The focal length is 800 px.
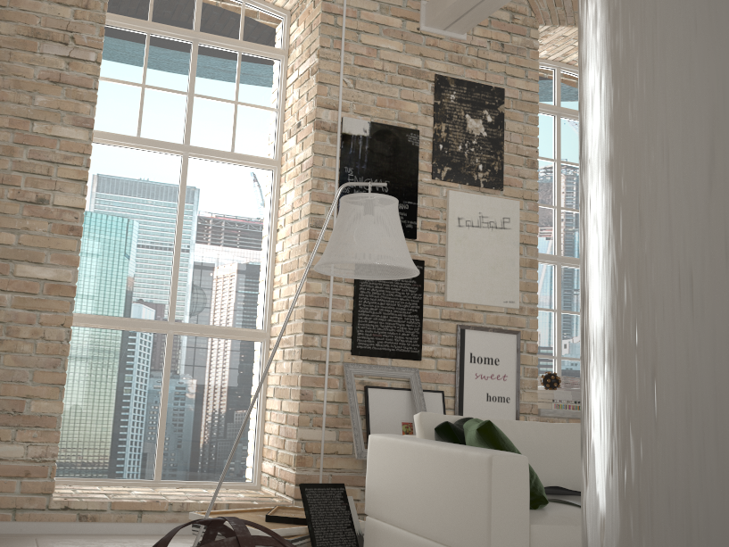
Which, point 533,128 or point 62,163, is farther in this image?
point 533,128

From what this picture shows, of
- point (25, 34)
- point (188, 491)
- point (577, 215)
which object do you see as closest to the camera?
point (25, 34)

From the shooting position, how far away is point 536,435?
13.7ft

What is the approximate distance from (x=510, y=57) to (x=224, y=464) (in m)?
3.63

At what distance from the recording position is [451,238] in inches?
221

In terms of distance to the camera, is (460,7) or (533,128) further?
(533,128)

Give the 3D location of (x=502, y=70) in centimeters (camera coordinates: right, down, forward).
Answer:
(102, -150, 600)

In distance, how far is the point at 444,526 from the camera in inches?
131

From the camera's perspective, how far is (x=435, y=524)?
3.40 meters

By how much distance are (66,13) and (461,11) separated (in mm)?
2635

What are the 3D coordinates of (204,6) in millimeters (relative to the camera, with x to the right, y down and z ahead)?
(-1185, -1992, 5783)

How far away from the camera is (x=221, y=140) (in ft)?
18.8

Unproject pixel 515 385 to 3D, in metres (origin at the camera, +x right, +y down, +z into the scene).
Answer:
(1.04, 0.77, 5.71)

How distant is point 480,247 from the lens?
570 cm

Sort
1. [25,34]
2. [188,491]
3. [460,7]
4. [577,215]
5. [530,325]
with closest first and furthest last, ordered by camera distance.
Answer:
[25,34], [188,491], [460,7], [530,325], [577,215]

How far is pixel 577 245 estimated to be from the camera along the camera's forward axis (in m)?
7.00

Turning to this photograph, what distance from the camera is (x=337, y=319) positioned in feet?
17.0

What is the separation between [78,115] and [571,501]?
134 inches

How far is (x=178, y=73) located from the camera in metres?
5.63

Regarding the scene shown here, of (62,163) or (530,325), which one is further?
(530,325)

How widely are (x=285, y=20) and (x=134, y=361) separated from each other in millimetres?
2829

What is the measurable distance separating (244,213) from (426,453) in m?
2.77

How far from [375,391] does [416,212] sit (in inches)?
49.1
